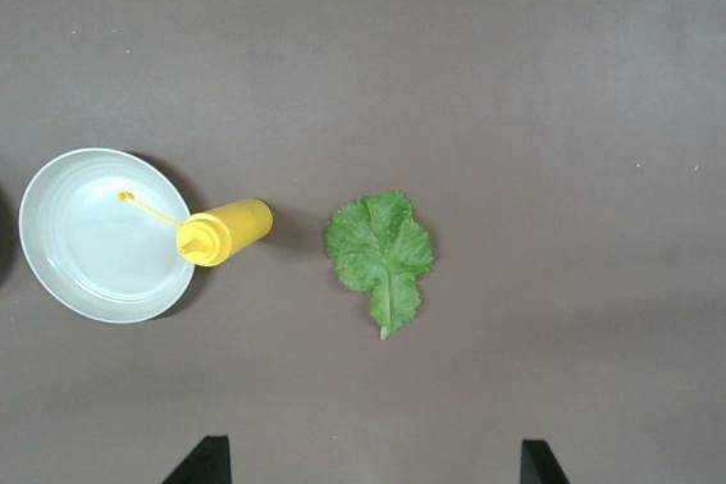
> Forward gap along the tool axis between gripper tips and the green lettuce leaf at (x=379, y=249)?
40.4 centimetres
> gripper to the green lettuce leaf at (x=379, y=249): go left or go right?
Left
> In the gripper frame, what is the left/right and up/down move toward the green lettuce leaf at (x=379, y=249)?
2.3 centimetres to the left, 3.8 centimetres up
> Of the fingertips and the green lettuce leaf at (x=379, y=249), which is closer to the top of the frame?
The green lettuce leaf at (x=379, y=249)
